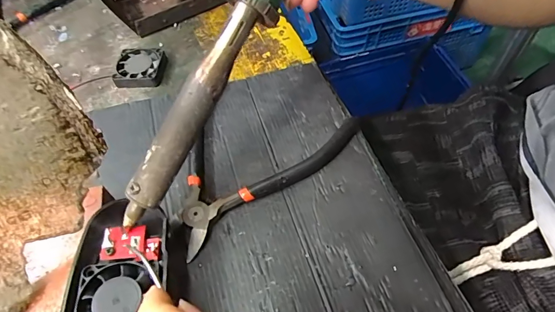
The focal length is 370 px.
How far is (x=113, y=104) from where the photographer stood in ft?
1.06

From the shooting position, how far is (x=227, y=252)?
0.787 feet

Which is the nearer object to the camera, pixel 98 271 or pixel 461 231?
pixel 98 271

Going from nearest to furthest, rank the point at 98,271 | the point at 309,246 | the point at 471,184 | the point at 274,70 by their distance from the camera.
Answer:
the point at 98,271
the point at 309,246
the point at 274,70
the point at 471,184

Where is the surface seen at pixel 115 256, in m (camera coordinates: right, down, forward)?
(-0.091, 0.056, 0.209)

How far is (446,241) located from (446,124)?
142 millimetres

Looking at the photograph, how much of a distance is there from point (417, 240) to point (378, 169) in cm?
5.8

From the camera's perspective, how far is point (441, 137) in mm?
419

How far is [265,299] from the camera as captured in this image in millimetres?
222

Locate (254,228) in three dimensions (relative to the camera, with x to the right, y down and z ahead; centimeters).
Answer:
(-1.5, 4.9, 24.9)

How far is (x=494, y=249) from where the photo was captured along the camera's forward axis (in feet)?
1.04

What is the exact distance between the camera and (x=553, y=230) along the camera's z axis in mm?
305

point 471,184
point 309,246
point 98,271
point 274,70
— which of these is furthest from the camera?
point 471,184

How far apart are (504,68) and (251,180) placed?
0.99m

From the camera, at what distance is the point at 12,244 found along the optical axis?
8.02 inches

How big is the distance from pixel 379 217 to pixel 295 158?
0.244 feet

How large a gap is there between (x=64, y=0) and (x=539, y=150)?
50.9 cm

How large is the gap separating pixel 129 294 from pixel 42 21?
33.9 cm

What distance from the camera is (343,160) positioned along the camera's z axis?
274mm

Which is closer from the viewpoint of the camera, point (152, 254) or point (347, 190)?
point (152, 254)

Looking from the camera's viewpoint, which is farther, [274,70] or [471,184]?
[471,184]

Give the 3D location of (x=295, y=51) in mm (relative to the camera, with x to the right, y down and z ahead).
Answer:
(17, -96, 342)

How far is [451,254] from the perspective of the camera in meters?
0.35
